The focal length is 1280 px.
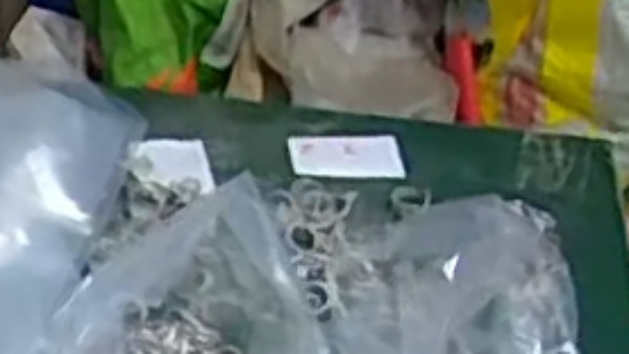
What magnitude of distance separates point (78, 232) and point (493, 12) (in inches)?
46.37

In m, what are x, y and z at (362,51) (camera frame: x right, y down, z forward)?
(0.074, -0.196, 1.989)

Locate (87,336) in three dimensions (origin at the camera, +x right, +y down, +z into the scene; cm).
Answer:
(-9.7, 6.8, 54.7)

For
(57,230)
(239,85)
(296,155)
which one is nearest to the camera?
(57,230)

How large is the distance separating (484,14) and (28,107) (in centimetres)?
114.6

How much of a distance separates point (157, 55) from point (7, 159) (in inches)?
42.02

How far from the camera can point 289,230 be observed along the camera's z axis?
31.22 inches

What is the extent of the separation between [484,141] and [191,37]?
0.947m

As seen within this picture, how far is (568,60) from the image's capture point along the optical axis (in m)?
1.744

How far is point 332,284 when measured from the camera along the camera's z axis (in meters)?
0.752

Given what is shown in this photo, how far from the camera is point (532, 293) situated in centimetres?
62.6

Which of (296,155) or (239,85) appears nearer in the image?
(296,155)

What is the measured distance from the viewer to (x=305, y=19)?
1.752 meters

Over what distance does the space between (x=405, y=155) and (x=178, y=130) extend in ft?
0.527

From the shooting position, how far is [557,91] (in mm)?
1775

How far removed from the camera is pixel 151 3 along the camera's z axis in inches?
71.04

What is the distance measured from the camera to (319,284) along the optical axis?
75.3 cm

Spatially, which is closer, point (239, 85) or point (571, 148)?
point (571, 148)

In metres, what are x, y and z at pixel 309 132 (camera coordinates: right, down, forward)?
(-0.003, -0.032, 0.916)

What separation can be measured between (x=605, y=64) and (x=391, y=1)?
0.370 m

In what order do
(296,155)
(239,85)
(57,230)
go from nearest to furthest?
1. (57,230)
2. (296,155)
3. (239,85)

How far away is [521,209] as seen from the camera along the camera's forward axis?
822 mm
